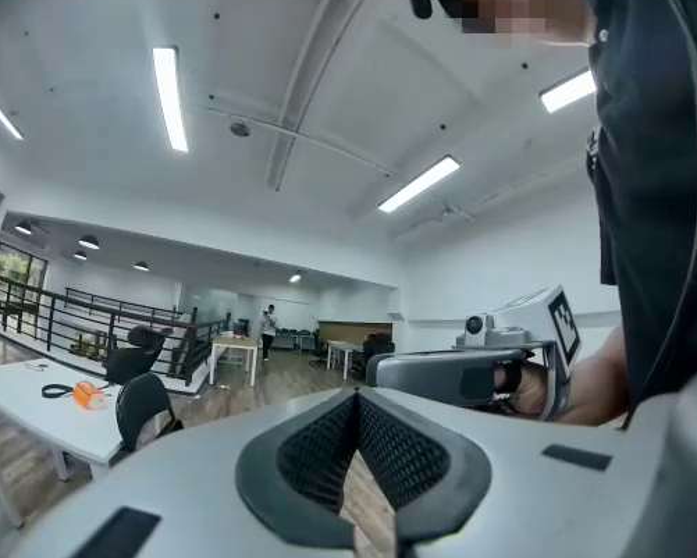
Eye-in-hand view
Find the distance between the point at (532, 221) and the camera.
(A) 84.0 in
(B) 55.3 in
A
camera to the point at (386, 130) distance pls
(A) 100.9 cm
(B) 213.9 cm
B
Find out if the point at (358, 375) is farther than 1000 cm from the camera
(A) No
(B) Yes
A
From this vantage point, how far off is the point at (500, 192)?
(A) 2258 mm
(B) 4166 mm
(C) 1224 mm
A
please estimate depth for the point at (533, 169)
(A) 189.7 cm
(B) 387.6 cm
A
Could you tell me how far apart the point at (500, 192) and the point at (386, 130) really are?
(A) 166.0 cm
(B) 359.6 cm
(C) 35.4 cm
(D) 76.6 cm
A
